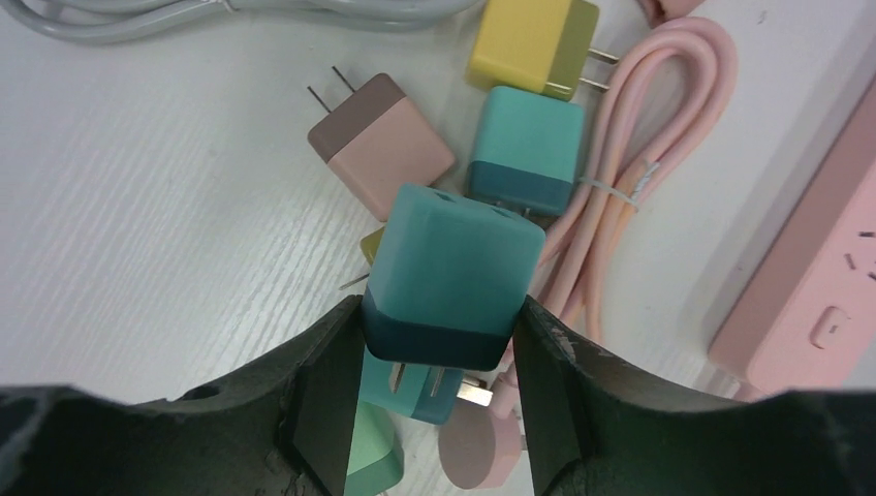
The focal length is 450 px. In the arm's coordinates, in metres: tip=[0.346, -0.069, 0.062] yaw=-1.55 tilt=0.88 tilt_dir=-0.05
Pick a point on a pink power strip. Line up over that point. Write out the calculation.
Pink power strip: at (794, 335)
Going straight down, the gripper lands at: (439, 305)
Error right in the image ≈ 0.153 m
Error up in the image ≈ -0.018 m
Image right, in the arm's axes = (cos(yaw), sin(yaw)) = (cos(-1.55), sin(-1.55)) = (0.021, -1.000)
Image up, in the arm's axes = (-sin(yaw), cos(yaw)) = (1.000, 0.021)
Move = error right × image right + error up × image up = 0.153 × (0.021, -1.000) + (-0.018) × (1.000, 0.021) = (-0.015, -0.153) m
Target = tip + move = (0.346, -0.069) + (-0.015, -0.153) = (0.331, -0.222) m
Length of the move = √((-0.015)² + (-0.153)²) = 0.154 m
Already lined up (within 0.02 m)? 0.154 ≥ 0.02, so no
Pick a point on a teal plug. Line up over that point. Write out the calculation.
Teal plug: at (530, 129)
Going straight down, the gripper lands at: (439, 305)
Error right in the image ≈ 0.038 m
Error up in the image ≈ 0.066 m
Image right, in the arm's axes = (cos(yaw), sin(yaw)) = (cos(-1.55), sin(-1.55)) = (0.021, -1.000)
Image up, in the arm's axes = (-sin(yaw), cos(yaw)) = (1.000, 0.021)
Move = error right × image right + error up × image up = 0.038 × (0.021, -1.000) + 0.066 × (1.000, 0.021) = (0.067, -0.037) m
Target = tip + move = (0.346, -0.069) + (0.067, -0.037) = (0.413, -0.106) m
Length of the move = √(0.067² + (-0.037)²) = 0.077 m
Already lined up (within 0.02 m)? 0.077 ≥ 0.02, so no
